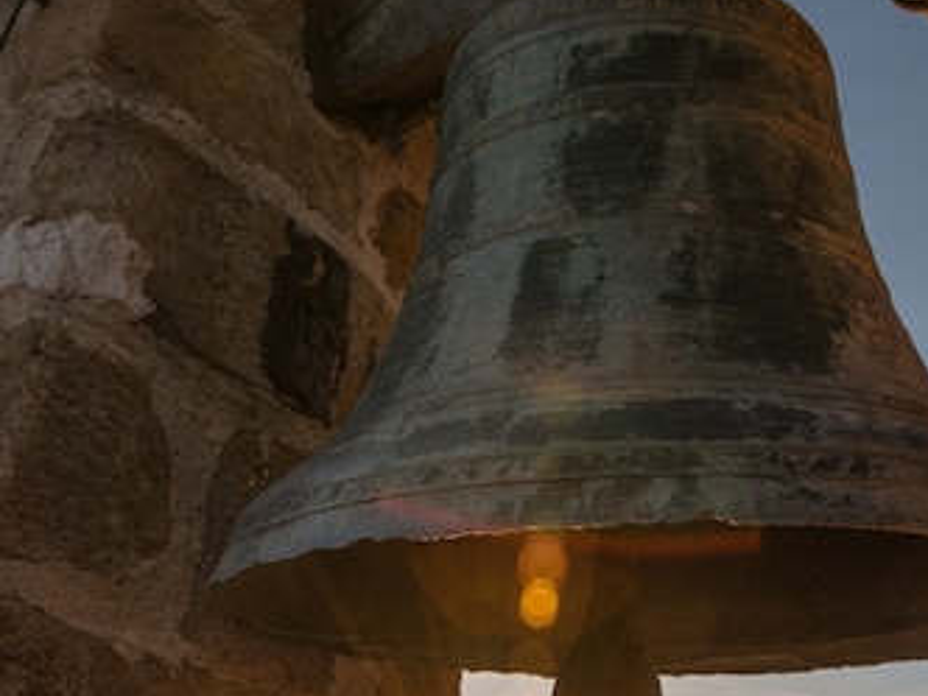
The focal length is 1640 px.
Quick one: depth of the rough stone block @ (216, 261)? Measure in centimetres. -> ~165.9 centimetres
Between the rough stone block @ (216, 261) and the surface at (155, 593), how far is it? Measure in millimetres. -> ~349 millimetres
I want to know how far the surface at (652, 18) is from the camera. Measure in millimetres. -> ~1422 millimetres
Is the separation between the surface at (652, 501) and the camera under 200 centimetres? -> yes
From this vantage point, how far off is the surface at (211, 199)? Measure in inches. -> ~65.6 inches
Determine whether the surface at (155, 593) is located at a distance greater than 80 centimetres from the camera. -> yes
